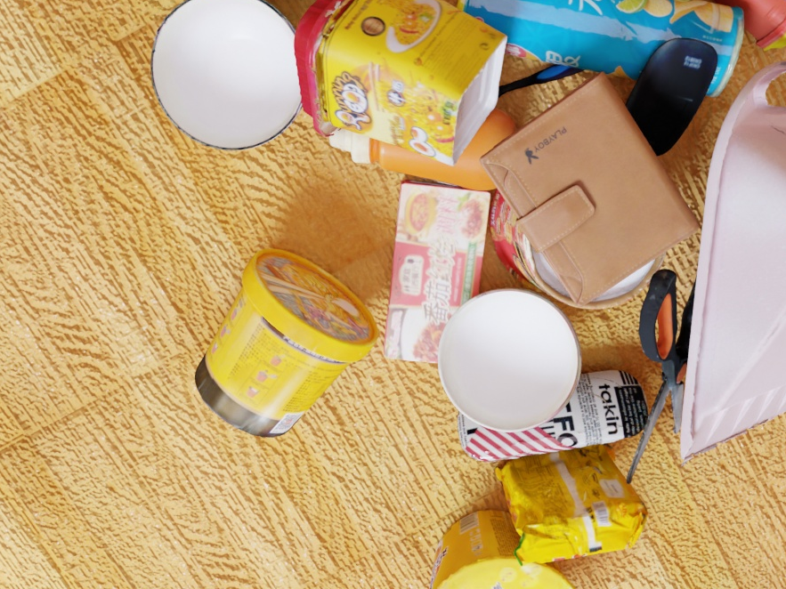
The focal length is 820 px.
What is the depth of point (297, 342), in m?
0.604
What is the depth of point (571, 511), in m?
0.664
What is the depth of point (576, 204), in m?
0.556
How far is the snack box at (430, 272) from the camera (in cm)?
69.4
